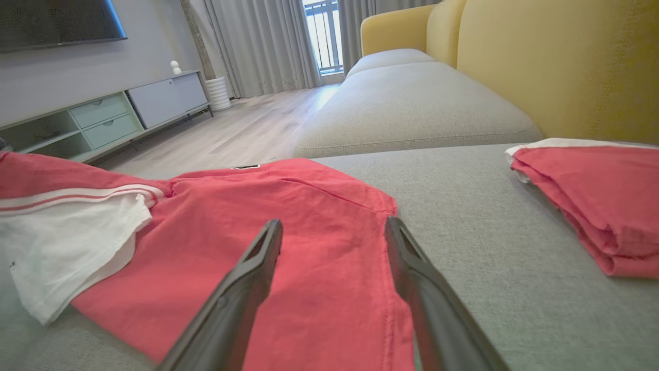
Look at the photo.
Question: Is the surface at (x=206, y=70) nearer the camera than the surface at (x=557, y=214) is?
Answer: No.

Question: camera to the surface at (x=76, y=132) distance pls
Answer: 157.0 cm.

Question: Checking: how far is the surface at (x=564, y=50) from my camera right now?
Answer: 45.2 cm.

